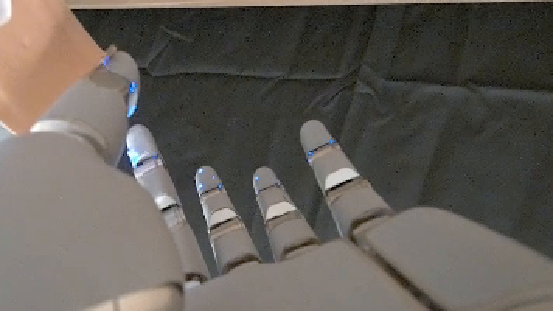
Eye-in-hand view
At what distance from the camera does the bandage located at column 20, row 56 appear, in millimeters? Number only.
117

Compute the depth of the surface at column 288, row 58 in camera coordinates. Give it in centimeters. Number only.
56.8

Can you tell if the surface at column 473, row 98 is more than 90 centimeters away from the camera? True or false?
false

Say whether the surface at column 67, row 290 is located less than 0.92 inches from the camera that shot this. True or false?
false

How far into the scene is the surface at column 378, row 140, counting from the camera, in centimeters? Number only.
48.9

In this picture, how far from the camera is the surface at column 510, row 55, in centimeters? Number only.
45.9

